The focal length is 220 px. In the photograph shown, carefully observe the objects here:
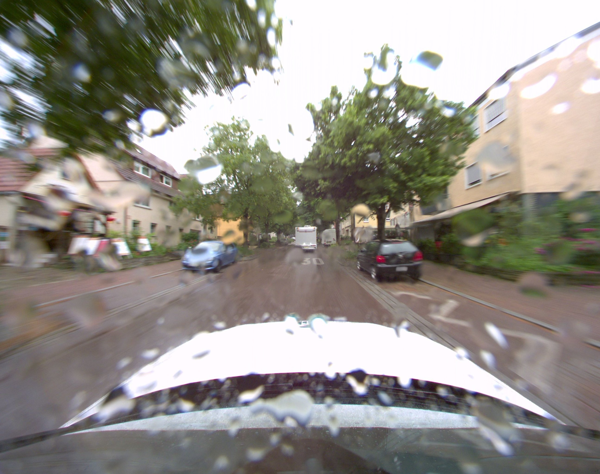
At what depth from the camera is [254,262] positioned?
14149mm

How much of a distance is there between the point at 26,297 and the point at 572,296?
1306 centimetres

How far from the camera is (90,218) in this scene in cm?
1301

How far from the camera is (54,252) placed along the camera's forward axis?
11178 mm

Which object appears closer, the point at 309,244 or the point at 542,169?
the point at 542,169

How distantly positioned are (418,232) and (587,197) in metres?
11.9

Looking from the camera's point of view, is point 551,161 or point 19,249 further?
point 551,161

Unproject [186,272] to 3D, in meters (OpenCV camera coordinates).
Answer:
(-5.35, 1.65, 10.18)

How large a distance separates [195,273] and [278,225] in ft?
96.0

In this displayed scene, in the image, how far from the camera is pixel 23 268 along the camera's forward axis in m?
9.15

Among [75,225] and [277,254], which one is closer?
[75,225]

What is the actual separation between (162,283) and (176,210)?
12.3m

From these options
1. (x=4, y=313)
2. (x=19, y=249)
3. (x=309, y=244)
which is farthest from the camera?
(x=309, y=244)

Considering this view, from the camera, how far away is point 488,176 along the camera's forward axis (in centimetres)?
1284

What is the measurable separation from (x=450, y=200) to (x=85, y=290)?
2009cm

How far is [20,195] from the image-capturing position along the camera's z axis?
32.5ft

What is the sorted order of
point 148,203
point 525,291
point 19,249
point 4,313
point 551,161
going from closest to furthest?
1. point 4,313
2. point 525,291
3. point 19,249
4. point 551,161
5. point 148,203

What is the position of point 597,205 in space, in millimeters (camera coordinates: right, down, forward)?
(11695, -1196, 8955)

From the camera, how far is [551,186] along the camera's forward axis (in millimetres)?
10609

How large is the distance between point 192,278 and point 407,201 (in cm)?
1140

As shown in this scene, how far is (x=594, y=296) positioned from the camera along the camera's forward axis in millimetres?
4976

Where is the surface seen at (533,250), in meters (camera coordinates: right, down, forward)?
(7.70, 0.48, 7.55)

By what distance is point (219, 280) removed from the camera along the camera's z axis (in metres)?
8.28
